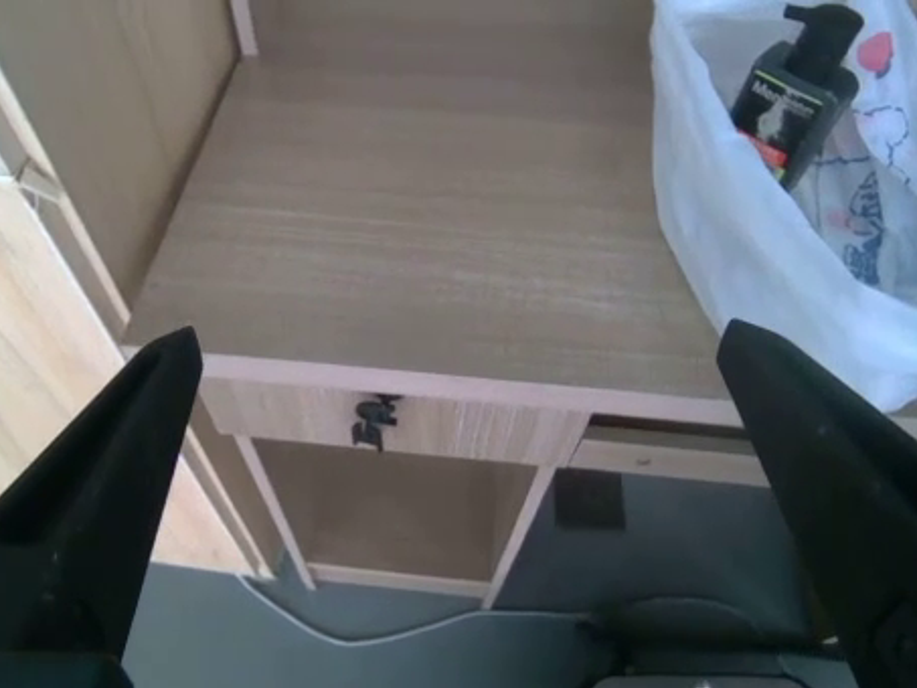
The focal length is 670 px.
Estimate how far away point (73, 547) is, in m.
0.082
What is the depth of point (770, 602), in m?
1.068
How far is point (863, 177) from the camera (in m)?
0.506
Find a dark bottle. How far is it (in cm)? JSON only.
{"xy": [796, 94], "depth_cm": 44.6}
